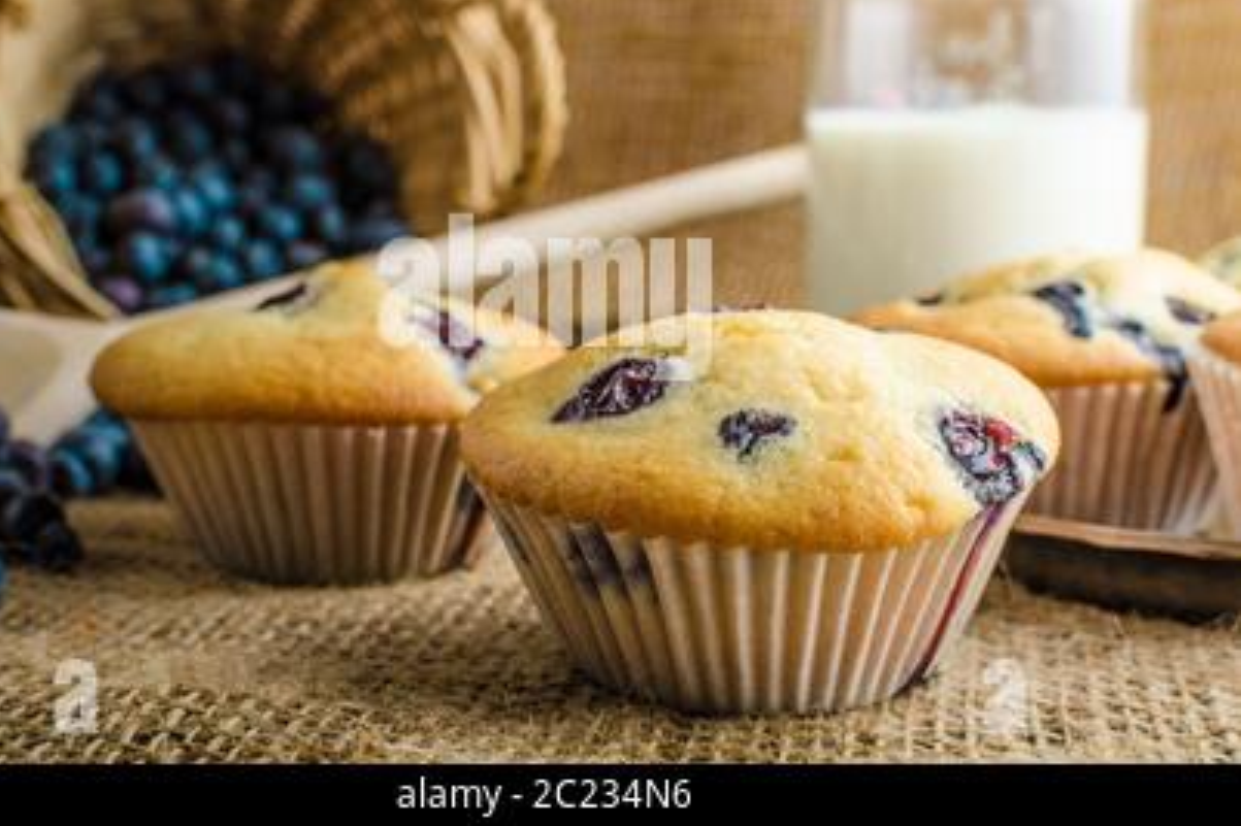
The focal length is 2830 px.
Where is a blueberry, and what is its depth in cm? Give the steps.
Pixel: (617, 391)
Edges: (552, 419), (676, 372)
Apparent span = √((676 - 552)² + (419 - 372)²) = 133 px
Real span ≈ 1.7 cm
Depth = focal length × real span / apparent span = 2830 × 1.7 / 133 = 36.2 cm
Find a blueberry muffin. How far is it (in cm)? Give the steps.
Pixel: (759, 502)
Edges: (493, 515), (1050, 465)
Apparent span = √((1050 - 493)² + (515 - 465)²) = 559 px
Real span ≈ 6.9 cm
Depth = focal length × real span / apparent span = 2830 × 6.9 / 559 = 34.9 cm
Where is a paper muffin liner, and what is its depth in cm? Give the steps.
Pixel: (753, 614)
Edges: (536, 601), (970, 614)
Apparent span = √((970 - 536)² + (614 - 601)²) = 434 px
Real span ≈ 5.3 cm
Depth = focal length × real span / apparent span = 2830 × 5.3 / 434 = 34.6 cm
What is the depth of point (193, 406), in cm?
40.3
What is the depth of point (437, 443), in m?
0.41
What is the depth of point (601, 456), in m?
0.35
